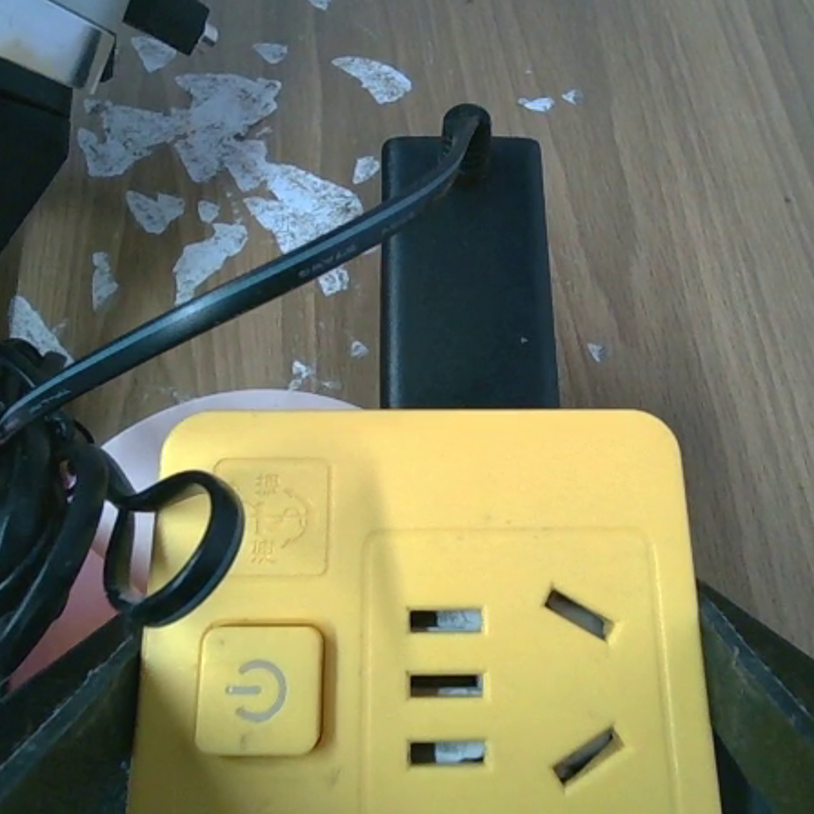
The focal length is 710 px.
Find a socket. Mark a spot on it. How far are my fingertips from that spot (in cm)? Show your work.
Where the fingertips would meet: pixel (422, 625), depth ≈ 9.6 cm
Socket: pixel (495, 587), depth ≈ 7.4 cm
Ahead = object depth − fingertip depth = 7.4 − 9.6 = -2.2 cm
Right of the fingertips ≈ 0.7 cm
Down from the fingertips ≈ -1.1 cm
Straight-line distance = √(ahead² + right² + down²) = √((-2.2)² + 0.7² + (-1.1)²) = 2.6 cm
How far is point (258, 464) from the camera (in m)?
0.078
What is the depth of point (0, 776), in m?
0.055
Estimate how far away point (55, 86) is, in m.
0.153
